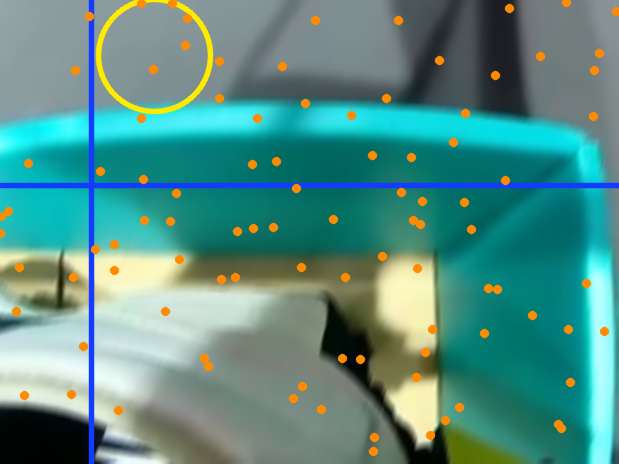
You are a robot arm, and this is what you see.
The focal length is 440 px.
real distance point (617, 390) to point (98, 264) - 13.2 inches
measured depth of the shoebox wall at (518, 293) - 5.3 inches
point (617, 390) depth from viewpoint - 8.8 inches
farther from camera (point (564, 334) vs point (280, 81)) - Point (280, 81)
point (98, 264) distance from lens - 9.0 inches
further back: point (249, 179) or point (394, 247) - Point (394, 247)
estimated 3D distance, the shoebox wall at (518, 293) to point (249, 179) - 3.8 inches
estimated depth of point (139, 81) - 9.9 inches
